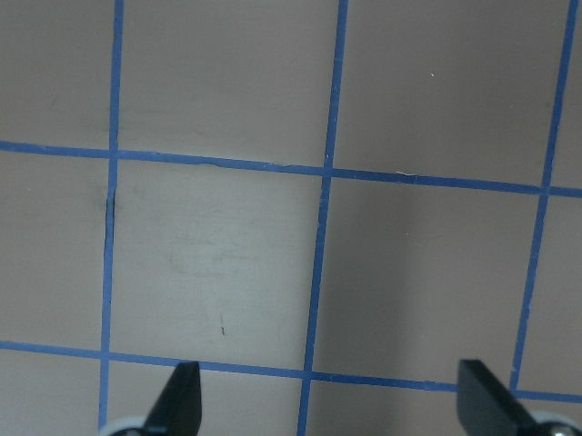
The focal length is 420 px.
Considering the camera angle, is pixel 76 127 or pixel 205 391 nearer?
pixel 76 127

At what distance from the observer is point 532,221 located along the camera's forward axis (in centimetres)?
46.8

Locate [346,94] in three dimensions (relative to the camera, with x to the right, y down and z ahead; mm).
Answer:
(56, -133, 459)

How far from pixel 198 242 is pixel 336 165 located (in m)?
0.179

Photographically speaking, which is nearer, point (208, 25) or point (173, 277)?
point (208, 25)

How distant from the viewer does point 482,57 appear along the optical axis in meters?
0.451

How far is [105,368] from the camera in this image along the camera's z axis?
501 mm

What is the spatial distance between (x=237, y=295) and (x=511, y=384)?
33.6 cm

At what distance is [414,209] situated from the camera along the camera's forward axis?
1.543ft

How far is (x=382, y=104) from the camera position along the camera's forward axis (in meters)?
0.459

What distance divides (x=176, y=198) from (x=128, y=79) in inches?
5.52

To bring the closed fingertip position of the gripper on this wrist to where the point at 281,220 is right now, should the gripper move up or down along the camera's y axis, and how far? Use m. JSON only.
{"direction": "up", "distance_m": 0.055}

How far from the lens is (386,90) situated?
457mm

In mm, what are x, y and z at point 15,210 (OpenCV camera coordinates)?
(-322, -8, 482)

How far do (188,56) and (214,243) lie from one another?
20.8cm

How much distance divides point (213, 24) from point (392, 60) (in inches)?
7.76

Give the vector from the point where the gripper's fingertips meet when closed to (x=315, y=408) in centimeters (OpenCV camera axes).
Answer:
(1.2, 16.9, 33.9)

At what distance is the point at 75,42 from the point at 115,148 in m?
0.122

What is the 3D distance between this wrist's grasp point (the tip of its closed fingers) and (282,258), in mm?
321

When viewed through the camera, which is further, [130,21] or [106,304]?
[106,304]

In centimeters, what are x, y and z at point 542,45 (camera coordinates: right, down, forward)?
(26.5, -18.3, 44.8)

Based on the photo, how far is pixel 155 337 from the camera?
1.623 feet

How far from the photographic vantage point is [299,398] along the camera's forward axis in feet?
1.636

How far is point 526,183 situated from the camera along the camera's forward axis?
464 millimetres

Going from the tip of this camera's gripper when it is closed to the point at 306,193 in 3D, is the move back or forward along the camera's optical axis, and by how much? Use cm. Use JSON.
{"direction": "forward", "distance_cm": 31.1}
